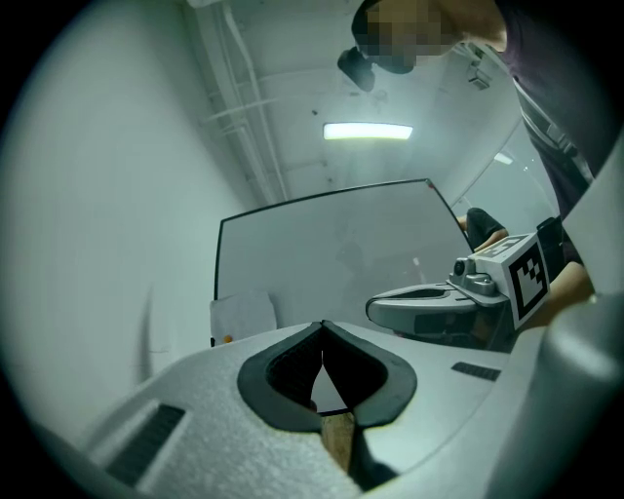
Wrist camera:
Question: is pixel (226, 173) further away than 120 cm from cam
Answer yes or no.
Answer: yes

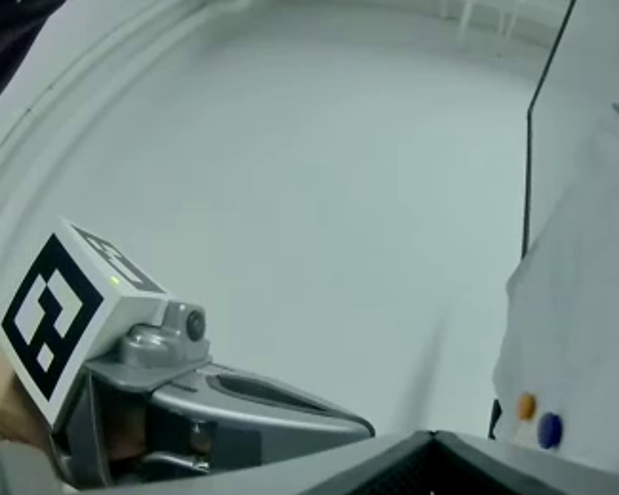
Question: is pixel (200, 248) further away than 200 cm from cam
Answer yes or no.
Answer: no

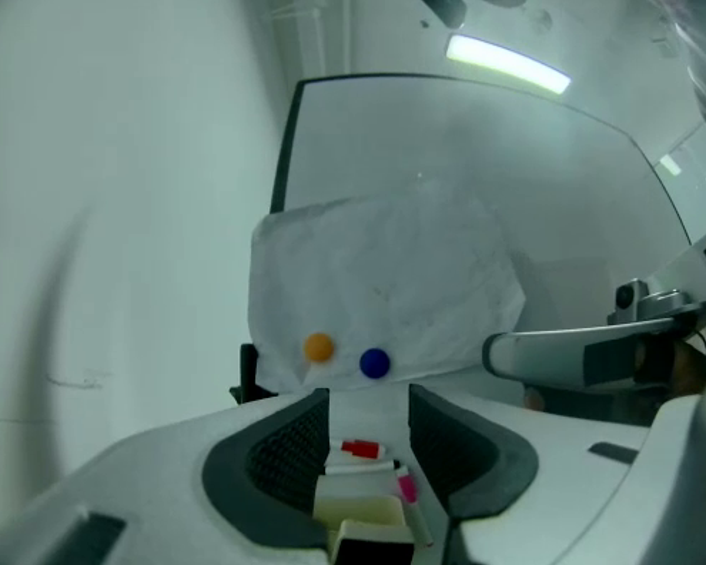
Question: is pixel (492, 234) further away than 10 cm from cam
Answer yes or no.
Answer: yes

